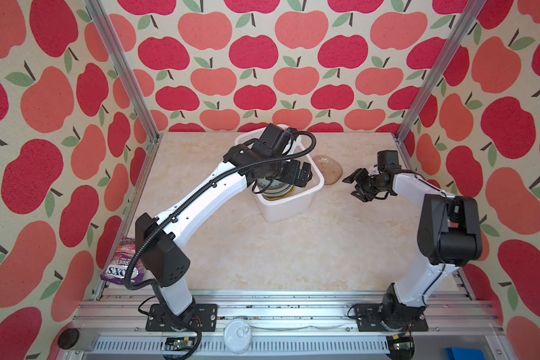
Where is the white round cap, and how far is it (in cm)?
(237, 332), 68.2 cm
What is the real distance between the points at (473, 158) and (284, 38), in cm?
75.1
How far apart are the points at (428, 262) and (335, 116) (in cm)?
77.8
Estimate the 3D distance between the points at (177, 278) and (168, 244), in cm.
10.2
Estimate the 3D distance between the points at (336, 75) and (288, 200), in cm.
57.1
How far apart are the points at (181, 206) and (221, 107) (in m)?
0.766
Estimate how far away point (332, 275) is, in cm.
83.7
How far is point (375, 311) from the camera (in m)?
0.762
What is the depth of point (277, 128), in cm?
57.7
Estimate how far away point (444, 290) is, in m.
0.812
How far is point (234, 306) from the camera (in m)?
0.788
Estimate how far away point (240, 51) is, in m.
0.971
